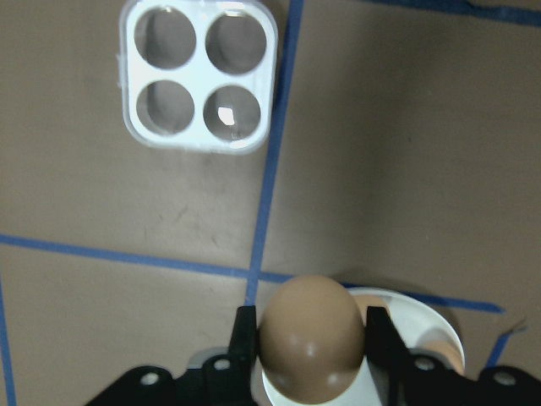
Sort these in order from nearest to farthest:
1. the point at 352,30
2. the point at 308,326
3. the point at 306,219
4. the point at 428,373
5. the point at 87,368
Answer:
the point at 428,373 < the point at 308,326 < the point at 352,30 < the point at 306,219 < the point at 87,368

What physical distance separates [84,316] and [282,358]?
309 millimetres

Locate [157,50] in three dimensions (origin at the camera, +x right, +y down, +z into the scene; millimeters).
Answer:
(-84, -110, 281)

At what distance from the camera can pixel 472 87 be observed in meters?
0.285

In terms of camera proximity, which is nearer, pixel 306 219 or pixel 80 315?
pixel 306 219

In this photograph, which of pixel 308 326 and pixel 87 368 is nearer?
pixel 308 326

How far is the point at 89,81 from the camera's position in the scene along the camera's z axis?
0.970 feet

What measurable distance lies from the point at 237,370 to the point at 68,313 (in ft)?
1.074

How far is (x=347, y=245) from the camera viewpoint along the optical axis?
33.4 cm

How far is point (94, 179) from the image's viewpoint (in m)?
0.323

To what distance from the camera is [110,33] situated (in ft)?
0.929

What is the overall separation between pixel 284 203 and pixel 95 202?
16.0 centimetres

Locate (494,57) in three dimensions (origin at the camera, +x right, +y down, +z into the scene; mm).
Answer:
(156, -103, 277)

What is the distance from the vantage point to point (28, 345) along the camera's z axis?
1.276 feet

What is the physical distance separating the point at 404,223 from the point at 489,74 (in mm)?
127

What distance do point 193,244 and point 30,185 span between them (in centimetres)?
14.4

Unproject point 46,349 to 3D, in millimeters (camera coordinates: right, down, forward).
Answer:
(-228, 146, 390)

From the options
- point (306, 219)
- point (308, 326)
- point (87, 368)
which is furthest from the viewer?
point (87, 368)

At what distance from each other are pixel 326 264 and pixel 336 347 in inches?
8.36

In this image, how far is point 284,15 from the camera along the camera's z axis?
27.4 cm

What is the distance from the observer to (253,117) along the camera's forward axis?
0.963ft

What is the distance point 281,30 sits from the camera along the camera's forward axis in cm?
27.7

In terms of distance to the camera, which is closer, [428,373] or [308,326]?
[428,373]
